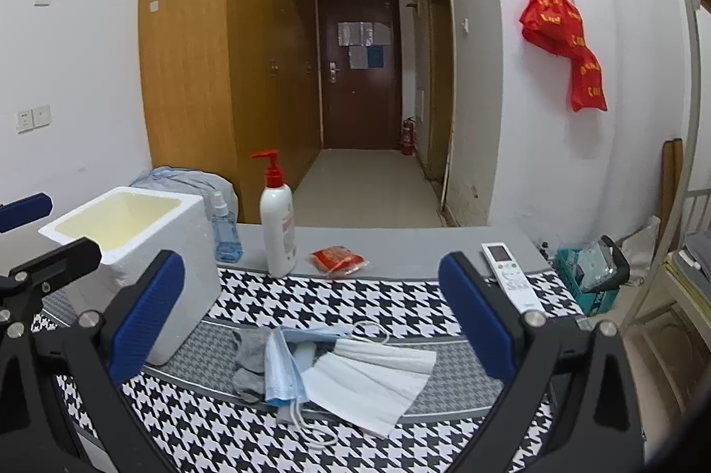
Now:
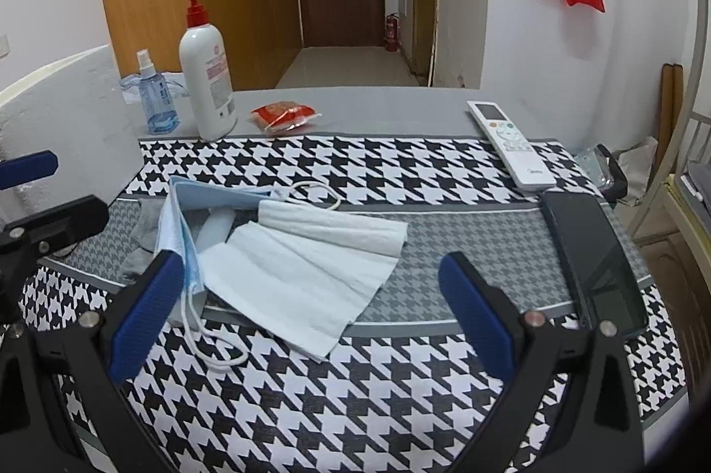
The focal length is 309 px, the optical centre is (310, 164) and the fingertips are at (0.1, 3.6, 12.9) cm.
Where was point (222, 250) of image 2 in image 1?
[311, 373]
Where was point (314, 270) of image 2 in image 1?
[375, 384]
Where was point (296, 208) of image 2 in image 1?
[361, 344]
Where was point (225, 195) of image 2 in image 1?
[308, 335]
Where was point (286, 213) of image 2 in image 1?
[355, 347]
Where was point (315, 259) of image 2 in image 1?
[375, 378]
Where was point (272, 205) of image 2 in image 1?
[345, 342]
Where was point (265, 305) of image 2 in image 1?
[346, 408]
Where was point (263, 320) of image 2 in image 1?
[347, 416]
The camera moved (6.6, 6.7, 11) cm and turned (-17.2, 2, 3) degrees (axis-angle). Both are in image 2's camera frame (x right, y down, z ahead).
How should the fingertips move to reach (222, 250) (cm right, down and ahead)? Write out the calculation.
Same point in image 1: (311, 373)
Lens distortion: too large to triangulate
Depth ≈ 22.0 cm
Right of the camera ≈ -6.7 cm
Down from the camera ≈ 6.5 cm
Offset = (right, down, depth) − fingertips = (-6.7, 6.5, 22.0) − (0.1, 3.6, 12.9) = (-6.8, 2.9, 9.1) cm
Would the fingertips close on that exact spot? no
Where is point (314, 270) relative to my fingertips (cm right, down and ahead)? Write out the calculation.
Same point in image 1: (375, 384)
Lens distortion: too large to triangulate
Depth ≈ 20.9 cm
Right of the camera ≈ 0.3 cm
Down from the camera ≈ 7.5 cm
Offset = (right, down, depth) − fingertips = (0.3, 7.5, 20.9) − (0.1, 3.6, 12.9) = (0.2, 3.9, 8.0) cm
Would the fingertips close on that exact spot? no
